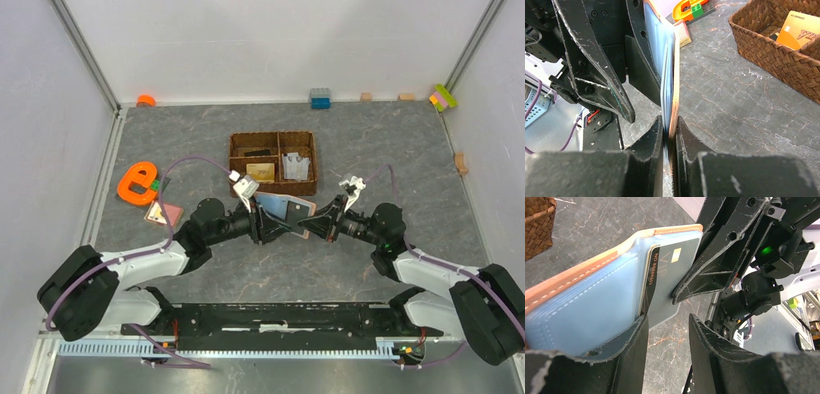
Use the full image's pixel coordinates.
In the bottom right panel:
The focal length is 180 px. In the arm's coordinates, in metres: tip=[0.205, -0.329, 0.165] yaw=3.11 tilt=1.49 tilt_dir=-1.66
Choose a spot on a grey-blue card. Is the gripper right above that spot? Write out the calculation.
Grey-blue card: pixel (674, 270)
Going straight down, the gripper lands at: (609, 358)
Error right in the image ≈ -0.010 m, ignoring height (the point only appears right of the landing spot because of the viewpoint)
Error up in the image ≈ 0.029 m
Image right, in the arm's axes = (cos(yaw), sin(yaw)) = (cos(3.11), sin(3.11)) = (-1.000, 0.032)
Image up, in the arm's axes = (-sin(yaw), cos(yaw)) = (-0.032, -1.000)
Move = error right × image right + error up × image up = -0.010 × (-1.000, 0.032) + 0.029 × (-0.032, -1.000) = (0.009, -0.029) m
New position = tip + move = (0.205, -0.329) + (0.009, -0.029) = (0.214, -0.358) m
Distance to move = √(0.009² + (-0.029)²) = 0.030 m
Lined up (within 0.02 m)? 0.030 ≥ 0.02, so no
